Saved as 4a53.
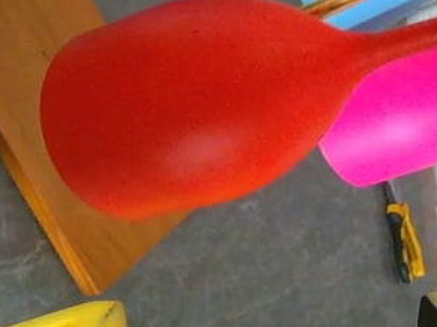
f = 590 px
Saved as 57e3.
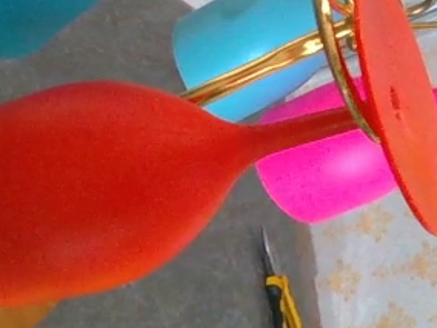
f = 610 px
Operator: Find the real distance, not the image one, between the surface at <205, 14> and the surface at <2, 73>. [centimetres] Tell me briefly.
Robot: Roughly 21 cm in a straight line.
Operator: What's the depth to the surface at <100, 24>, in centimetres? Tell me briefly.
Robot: Roughly 63 cm from the viewpoint.
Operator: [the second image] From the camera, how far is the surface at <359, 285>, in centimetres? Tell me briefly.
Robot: Roughly 87 cm.
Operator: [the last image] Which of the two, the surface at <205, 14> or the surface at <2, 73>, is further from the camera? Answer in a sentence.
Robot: I think the surface at <2, 73>.
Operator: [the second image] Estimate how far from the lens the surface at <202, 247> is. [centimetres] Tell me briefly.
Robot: Close to 67 cm.
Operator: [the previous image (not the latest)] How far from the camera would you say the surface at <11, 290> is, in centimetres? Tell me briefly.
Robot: Somewhere near 39 cm.
